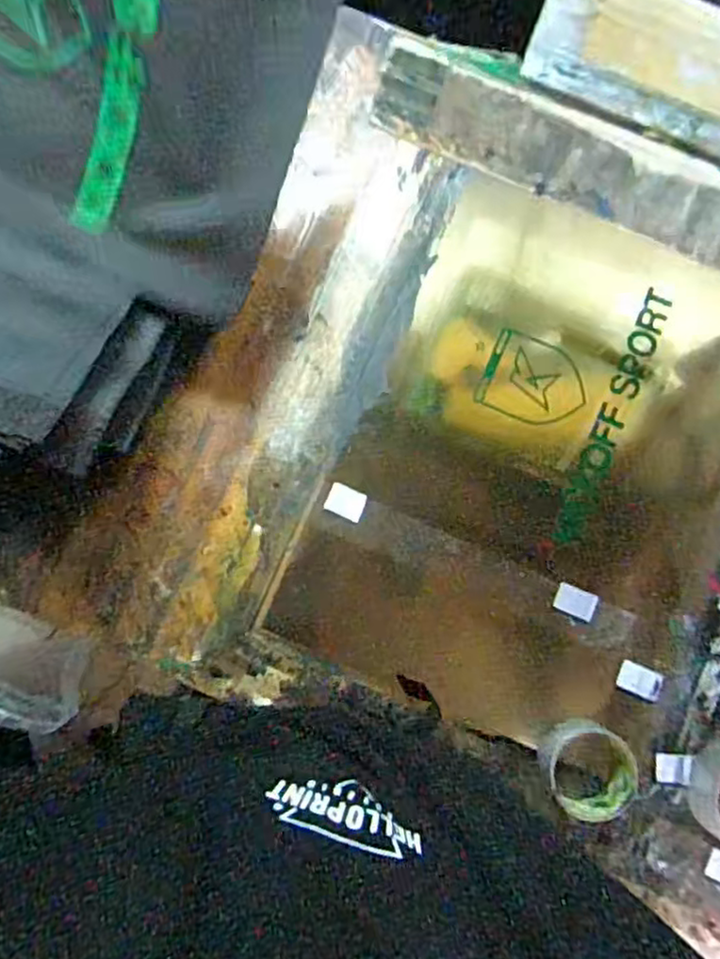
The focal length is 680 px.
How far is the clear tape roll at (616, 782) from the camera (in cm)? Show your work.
Opposite edges: (587, 719), (587, 823)
Real span: about 10.1 cm
Span in the image = 823 - 719 = 104 px
Depth = focal length * real span / span in the image = 680 * 10.1 / 104 = 66.0 cm
